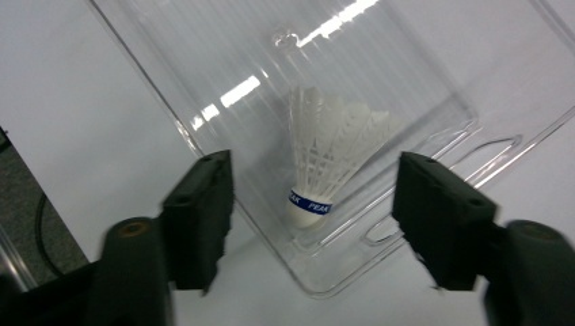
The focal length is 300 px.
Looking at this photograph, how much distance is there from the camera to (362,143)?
157mm

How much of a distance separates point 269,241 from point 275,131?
72 mm

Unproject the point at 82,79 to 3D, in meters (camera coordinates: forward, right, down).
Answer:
(0.199, -0.140, -0.057)

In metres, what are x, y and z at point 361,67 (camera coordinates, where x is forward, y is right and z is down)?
(0.200, 0.050, -0.065)

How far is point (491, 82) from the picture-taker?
200 millimetres

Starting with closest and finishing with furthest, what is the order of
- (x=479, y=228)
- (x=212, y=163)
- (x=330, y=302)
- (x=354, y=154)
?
(x=479, y=228) → (x=212, y=163) → (x=354, y=154) → (x=330, y=302)

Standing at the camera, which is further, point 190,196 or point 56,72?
point 56,72

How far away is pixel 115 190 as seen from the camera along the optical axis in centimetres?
19.5

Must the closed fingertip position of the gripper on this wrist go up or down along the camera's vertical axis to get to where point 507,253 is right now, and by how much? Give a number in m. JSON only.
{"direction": "down", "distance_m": 0.017}

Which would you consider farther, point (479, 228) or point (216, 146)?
point (216, 146)

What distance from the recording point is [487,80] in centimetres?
20.0

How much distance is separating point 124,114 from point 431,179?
0.193 m

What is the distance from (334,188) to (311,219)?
2.1 centimetres

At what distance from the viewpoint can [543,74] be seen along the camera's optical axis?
20.1 centimetres

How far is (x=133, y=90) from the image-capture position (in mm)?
199

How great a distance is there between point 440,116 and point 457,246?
0.150 meters

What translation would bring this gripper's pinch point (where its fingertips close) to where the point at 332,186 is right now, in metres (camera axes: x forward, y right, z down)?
(0.047, 0.014, 0.011)

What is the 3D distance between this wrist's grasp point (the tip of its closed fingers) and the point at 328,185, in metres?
0.049

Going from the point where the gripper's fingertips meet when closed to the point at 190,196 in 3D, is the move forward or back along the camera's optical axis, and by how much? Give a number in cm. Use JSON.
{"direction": "back", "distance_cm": 3.7}

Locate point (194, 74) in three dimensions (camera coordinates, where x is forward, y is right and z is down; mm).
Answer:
(199, -63, -61)

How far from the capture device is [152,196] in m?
0.194

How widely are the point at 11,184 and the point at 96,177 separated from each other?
804 mm

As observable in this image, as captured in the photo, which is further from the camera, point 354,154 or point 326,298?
point 326,298

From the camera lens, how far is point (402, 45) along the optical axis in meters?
0.201

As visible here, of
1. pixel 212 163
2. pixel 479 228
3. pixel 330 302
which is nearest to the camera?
pixel 479 228

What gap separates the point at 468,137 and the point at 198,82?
0.186 metres

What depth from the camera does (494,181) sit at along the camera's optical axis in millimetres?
195
